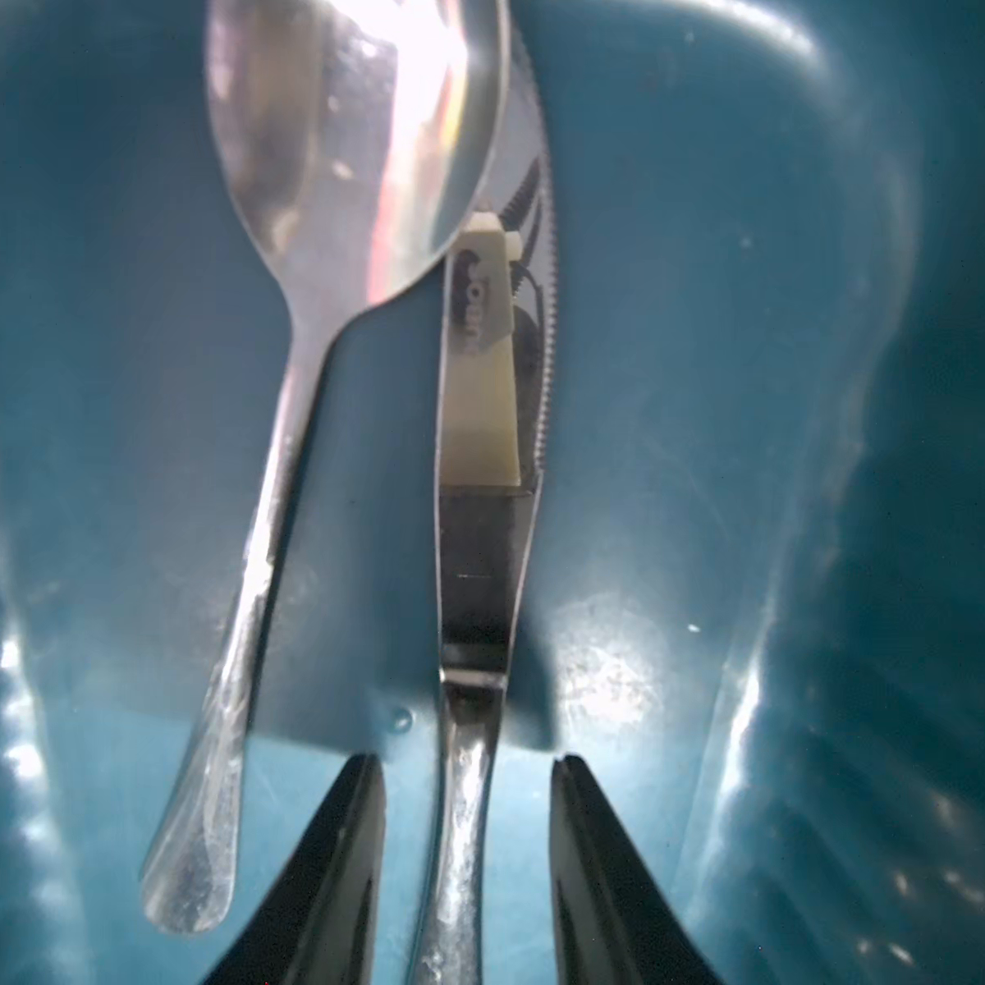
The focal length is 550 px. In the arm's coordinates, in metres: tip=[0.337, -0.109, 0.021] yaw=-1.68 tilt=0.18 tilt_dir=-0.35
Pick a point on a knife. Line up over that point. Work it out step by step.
Knife: pixel (498, 309)
Spot straight below the gripper: (452, 763)
Gap right in the image ≈ 0.007 m
Gap up in the image ≈ 0.075 m
Image right, in the arm's axes = (cos(yaw), sin(yaw)) = (cos(-1.68), sin(-1.68)) = (-0.109, -0.994)
Image up, in the arm's axes = (-sin(yaw), cos(yaw)) = (0.994, -0.109)
Move = gap right × image right + gap up × image up = 0.007 × (-0.109, -0.994) + 0.075 × (0.994, -0.109) = (0.074, -0.015) m
New position = tip + move = (0.337, -0.109) + (0.074, -0.015) = (0.411, -0.124) m
Distance to move = √(0.074² + (-0.015)²) = 0.076 m
Already lined up (within 0.02 m)? 0.076 ≥ 0.02, so no
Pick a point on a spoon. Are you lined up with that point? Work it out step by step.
Spoon: pixel (356, 93)
Spot straight below the gripper: (452, 763)
Gap right in the image ≈ -0.012 m
Gap up in the image ≈ 0.098 m
Image right, in the arm's axes = (cos(yaw), sin(yaw)) = (cos(-1.68), sin(-1.68)) = (-0.109, -0.994)
Image up, in the arm's axes = (-sin(yaw), cos(yaw)) = (0.994, -0.109)
Move = gap right × image right + gap up × image up = -0.012 × (-0.109, -0.994) + 0.098 × (0.994, -0.109) = (0.099, 0.001) m
New position = tip + move = (0.337, -0.109) + (0.099, 0.001) = (0.436, -0.108) m
Distance to move = √(0.099² + 0.001²) = 0.099 m
Lined up (within 0.02 m)? 0.099 ≥ 0.02, so no
